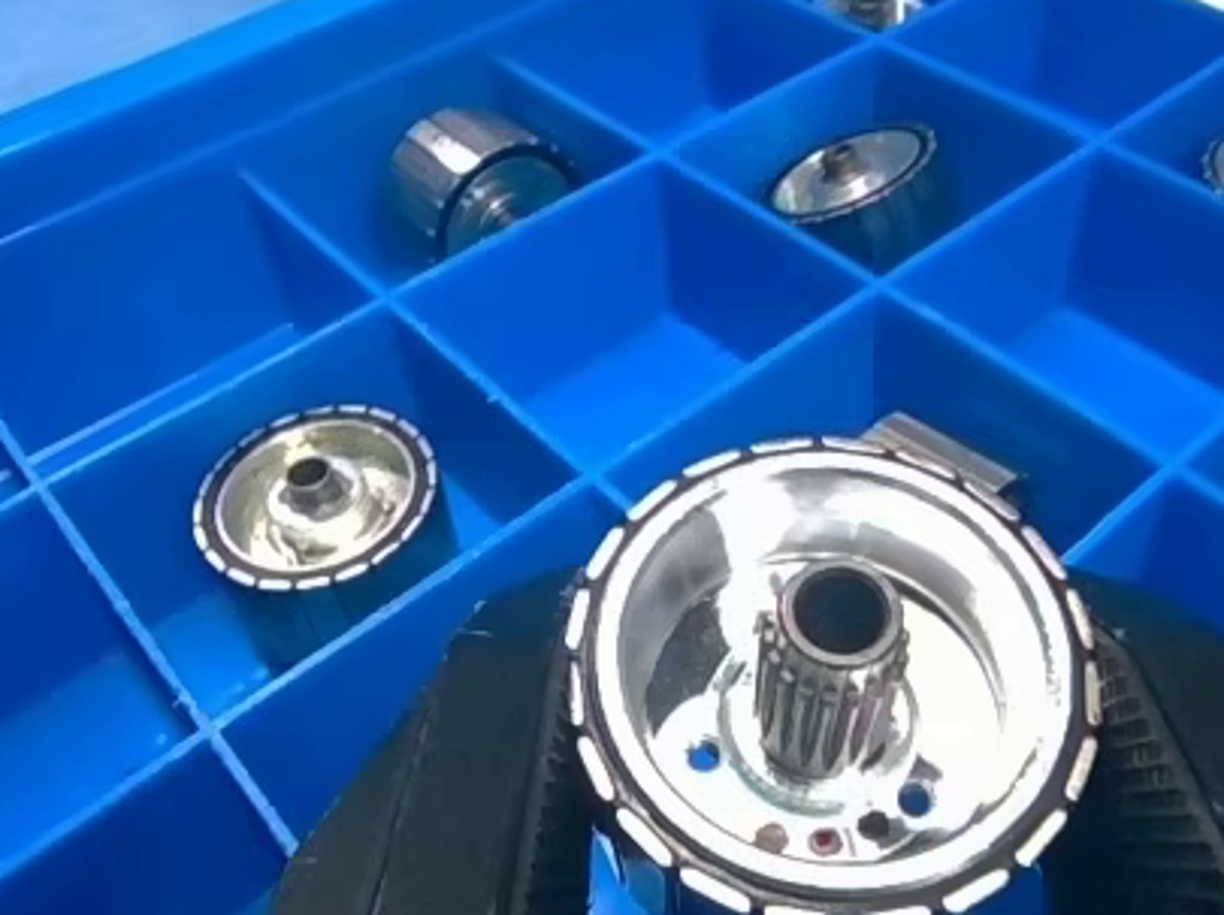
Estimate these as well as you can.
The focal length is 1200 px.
[request] With the shiny silver roller as the goal, is the required motion of the blue tray at (25, 777) to the left or to the right in the image? Format: JSON
[reply] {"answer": "right"}
[request] The blue tray at (25, 777) stays put while the shiny silver roller is moved to it. Is that move closer to the camera or farther from the camera? Format: JSON
[reply] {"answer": "farther"}
[request] With fingers that open to 2cm, is the shiny silver roller narrow enough for the gripper to close around it? Format: JSON
[reply] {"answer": false}
